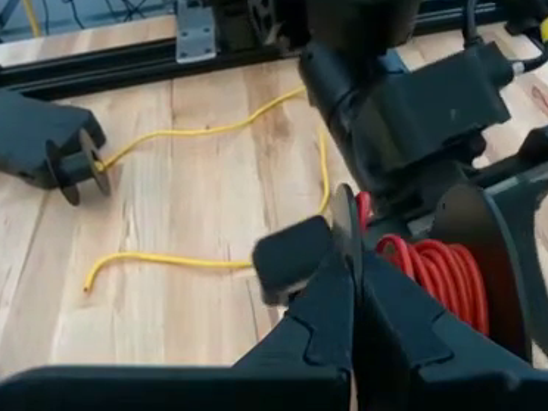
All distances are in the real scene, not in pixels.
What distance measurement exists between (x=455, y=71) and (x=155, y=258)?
1.027ft

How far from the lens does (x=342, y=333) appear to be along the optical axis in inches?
2.63

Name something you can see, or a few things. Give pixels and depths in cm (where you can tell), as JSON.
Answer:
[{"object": "yellow cord", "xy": [205, 131]}, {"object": "black box", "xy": [19, 142], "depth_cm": 50.2}]

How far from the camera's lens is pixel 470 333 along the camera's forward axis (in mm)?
65

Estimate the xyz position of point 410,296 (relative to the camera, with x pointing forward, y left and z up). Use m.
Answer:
(0.078, -0.023, -0.015)

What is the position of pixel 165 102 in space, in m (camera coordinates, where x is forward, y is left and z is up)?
(0.580, 0.129, 0.124)

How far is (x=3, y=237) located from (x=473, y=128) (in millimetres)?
442

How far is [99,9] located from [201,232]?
6.870 ft

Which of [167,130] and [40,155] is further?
[167,130]

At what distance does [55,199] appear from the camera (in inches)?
19.47

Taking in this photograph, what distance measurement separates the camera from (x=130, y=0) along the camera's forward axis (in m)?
2.19

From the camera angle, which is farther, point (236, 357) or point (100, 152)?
point (100, 152)

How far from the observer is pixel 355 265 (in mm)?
92

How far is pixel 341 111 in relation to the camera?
25.2 centimetres

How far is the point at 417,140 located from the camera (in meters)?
0.19

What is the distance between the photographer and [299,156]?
0.48m

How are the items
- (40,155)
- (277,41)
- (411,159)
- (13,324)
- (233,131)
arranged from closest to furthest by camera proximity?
(411,159), (277,41), (13,324), (40,155), (233,131)

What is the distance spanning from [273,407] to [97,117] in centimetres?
59.3
